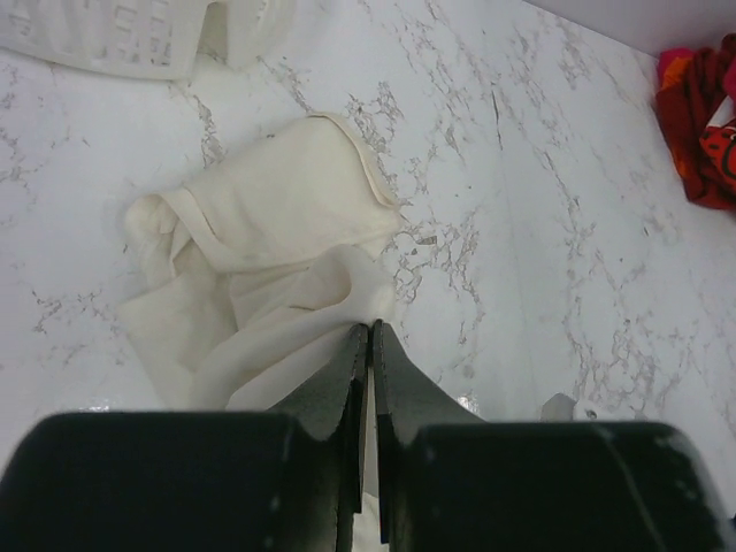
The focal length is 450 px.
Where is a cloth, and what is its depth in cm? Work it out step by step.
Pixel: (688, 102)
Endpoints: (695, 53), (695, 202)
Span in the image = 202 - 53 = 149 px
Real span ~ 22.7 cm
Depth = focal length * real span / span in the image = 450 * 22.7 / 149 = 68.6 cm
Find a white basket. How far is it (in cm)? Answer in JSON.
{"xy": [142, 39], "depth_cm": 33.0}
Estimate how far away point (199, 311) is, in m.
0.337
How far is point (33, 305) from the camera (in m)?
0.304
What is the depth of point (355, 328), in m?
0.136
